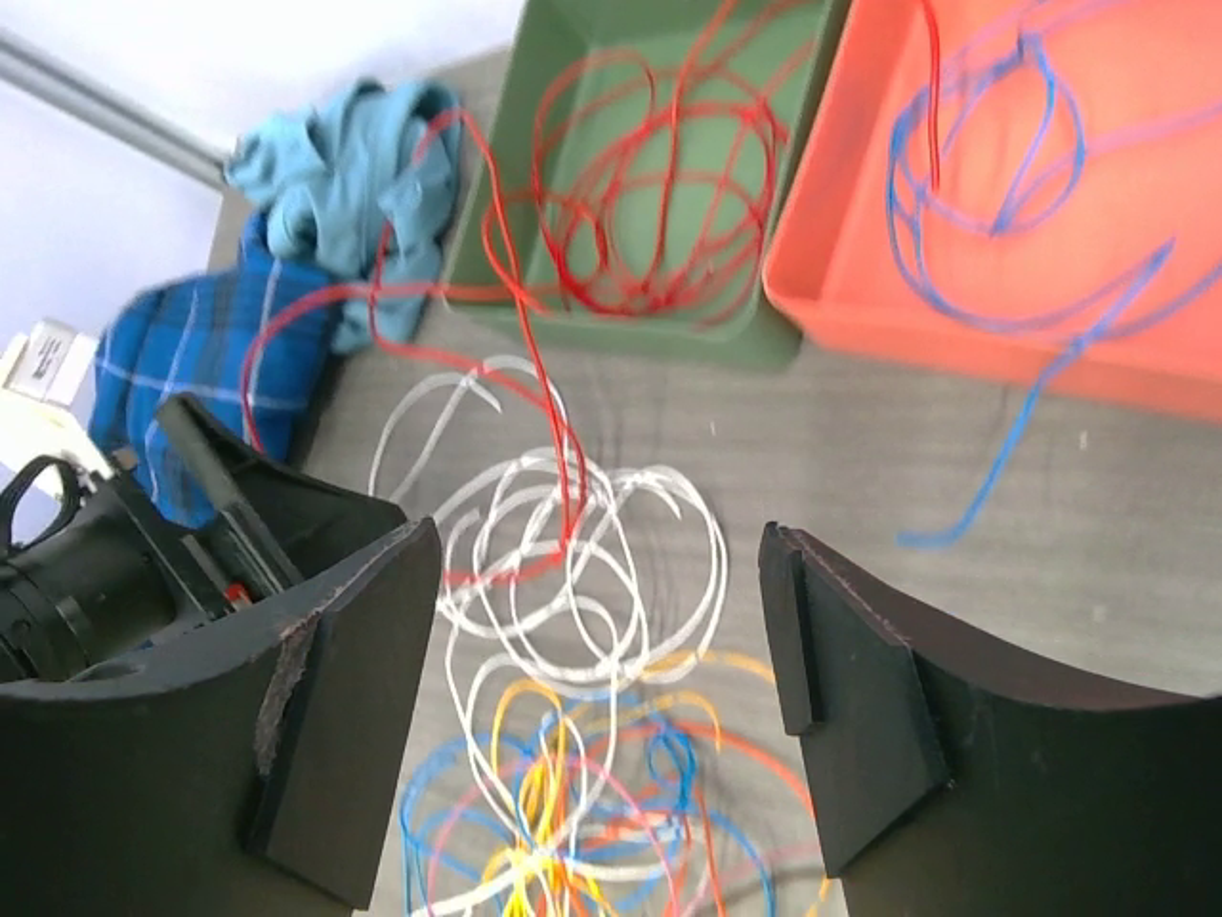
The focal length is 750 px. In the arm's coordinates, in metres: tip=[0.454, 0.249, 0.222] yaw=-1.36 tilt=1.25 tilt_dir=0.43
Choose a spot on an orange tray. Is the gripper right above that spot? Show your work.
Orange tray: at (1138, 62)
Spot straight below the gripper: (864, 625)
Error right in the image ≈ 0.131 m
Error up in the image ≈ 0.211 m
Image right, in the arm's axes = (cos(yaw), sin(yaw)) = (cos(-1.36), sin(-1.36)) = (0.209, -0.978)
Image up, in the arm's axes = (-sin(yaw), cos(yaw)) = (0.978, 0.209)
Move = error right · image right + error up · image up = 0.131 · (0.209, -0.978) + 0.211 · (0.978, 0.209) = (0.234, -0.084) m
New position = tip + move = (0.454, 0.249) + (0.234, -0.084) = (0.688, 0.165) m
Length of the move = √(0.234² + (-0.084)²) = 0.249 m
Lined up (within 0.02 m)? 0.249 ≥ 0.02, so no
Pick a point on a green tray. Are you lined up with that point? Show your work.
Green tray: at (558, 29)
Spot straight below the gripper: (864, 625)
Error right in the image ≈ -0.127 m
Error up in the image ≈ 0.340 m
Image right, in the arm's axes = (cos(yaw), sin(yaw)) = (cos(-1.36), sin(-1.36)) = (0.209, -0.978)
Image up, in the arm's axes = (-sin(yaw), cos(yaw)) = (0.978, 0.209)
Move = error right · image right + error up · image up = -0.127 · (0.209, -0.978) + 0.340 · (0.978, 0.209) = (0.306, 0.195) m
New position = tip + move = (0.454, 0.249) + (0.306, 0.195) = (0.760, 0.444) m
Length of the move = √(0.306² + 0.195²) = 0.363 m
Lined up (within 0.02 m)? 0.363 ≥ 0.02, so no
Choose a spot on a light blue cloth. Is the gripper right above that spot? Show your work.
Light blue cloth: at (333, 170)
Spot straight below the gripper: (864, 625)
Error right in the image ≈ -0.277 m
Error up in the image ≈ 0.285 m
Image right, in the arm's axes = (cos(yaw), sin(yaw)) = (cos(-1.36), sin(-1.36)) = (0.209, -0.978)
Image up, in the arm's axes = (-sin(yaw), cos(yaw)) = (0.978, 0.209)
Move = error right · image right + error up · image up = -0.277 · (0.209, -0.978) + 0.285 · (0.978, 0.209) = (0.221, 0.330) m
New position = tip + move = (0.454, 0.249) + (0.221, 0.330) = (0.675, 0.579) m
Length of the move = √(0.221² + 0.330²) = 0.397 m
Lined up (within 0.02 m)? 0.397 ≥ 0.02, so no
